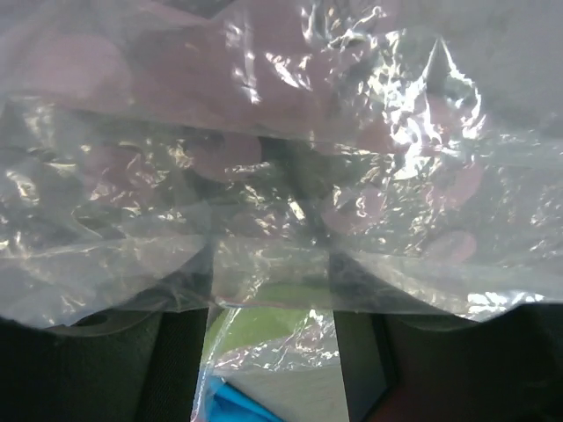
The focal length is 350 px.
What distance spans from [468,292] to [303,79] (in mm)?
141

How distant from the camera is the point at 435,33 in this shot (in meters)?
0.105

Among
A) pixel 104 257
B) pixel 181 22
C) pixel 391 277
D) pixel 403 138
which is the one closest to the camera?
pixel 181 22

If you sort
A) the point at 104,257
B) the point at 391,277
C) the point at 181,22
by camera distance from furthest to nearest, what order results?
the point at 391,277, the point at 104,257, the point at 181,22

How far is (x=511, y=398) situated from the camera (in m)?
0.042

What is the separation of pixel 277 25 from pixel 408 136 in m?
0.059

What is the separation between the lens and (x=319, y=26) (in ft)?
0.333

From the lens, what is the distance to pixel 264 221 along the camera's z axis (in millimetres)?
142

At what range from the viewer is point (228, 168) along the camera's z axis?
0.420 feet

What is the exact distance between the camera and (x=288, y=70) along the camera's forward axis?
4.27 inches

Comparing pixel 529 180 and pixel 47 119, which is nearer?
pixel 47 119

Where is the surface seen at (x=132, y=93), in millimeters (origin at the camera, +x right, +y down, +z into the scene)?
(-49, -39, 111)

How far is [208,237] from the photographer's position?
14.3cm

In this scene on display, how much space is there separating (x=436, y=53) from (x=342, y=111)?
3.4 centimetres

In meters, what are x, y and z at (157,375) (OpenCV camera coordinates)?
(-0.028, 0.036, 0.077)

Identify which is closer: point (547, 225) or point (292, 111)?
point (292, 111)

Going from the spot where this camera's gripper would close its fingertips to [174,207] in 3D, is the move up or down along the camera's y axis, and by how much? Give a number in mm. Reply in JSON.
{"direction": "up", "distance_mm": 20}

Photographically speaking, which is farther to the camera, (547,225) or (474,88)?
(547,225)

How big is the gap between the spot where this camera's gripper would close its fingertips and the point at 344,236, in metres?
0.031

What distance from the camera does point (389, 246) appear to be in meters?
0.158

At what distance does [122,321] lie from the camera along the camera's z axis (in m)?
0.074

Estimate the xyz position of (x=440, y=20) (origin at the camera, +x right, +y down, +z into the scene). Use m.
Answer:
(0.048, -0.058, 0.103)

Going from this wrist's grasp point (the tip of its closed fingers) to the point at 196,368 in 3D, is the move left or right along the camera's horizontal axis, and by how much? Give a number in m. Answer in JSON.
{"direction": "left", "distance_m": 0.025}

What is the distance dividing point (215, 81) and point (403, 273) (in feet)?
0.399

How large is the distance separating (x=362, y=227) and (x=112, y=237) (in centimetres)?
10.6

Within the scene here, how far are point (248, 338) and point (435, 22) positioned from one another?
16.8 cm

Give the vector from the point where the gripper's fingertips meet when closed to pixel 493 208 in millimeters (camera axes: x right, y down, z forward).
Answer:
(96, -20, 1)
